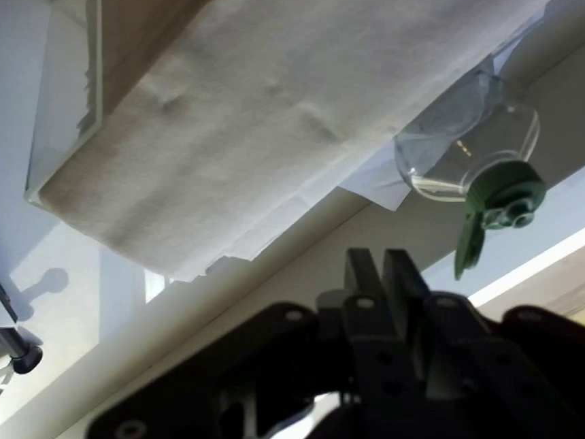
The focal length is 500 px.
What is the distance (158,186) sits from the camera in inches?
7.89

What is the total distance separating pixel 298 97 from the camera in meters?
0.183

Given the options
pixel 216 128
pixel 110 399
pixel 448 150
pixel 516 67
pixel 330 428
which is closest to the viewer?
pixel 330 428

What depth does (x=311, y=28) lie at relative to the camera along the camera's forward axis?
16.8 cm

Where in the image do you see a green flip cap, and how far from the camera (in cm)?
[505,186], 20.2 cm

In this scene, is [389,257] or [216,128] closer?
[389,257]

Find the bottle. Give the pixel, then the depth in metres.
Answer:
(462, 144), 0.224 metres

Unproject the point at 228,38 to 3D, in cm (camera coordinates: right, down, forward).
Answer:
(-2.1, -6.0, 16.8)

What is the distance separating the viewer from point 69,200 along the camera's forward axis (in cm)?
20.1

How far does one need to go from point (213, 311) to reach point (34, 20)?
37.9cm

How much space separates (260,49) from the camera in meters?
0.171

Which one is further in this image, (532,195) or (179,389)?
(532,195)

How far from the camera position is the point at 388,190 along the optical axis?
0.451 metres

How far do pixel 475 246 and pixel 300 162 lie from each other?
77 millimetres

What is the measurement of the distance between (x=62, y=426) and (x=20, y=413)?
0.081m

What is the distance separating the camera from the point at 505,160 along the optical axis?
0.695 feet

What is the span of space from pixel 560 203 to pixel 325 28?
34.4 centimetres

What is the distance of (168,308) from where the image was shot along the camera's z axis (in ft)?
1.885

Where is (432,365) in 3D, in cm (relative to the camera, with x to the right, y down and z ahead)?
(3.5, 3.6, 12.3)
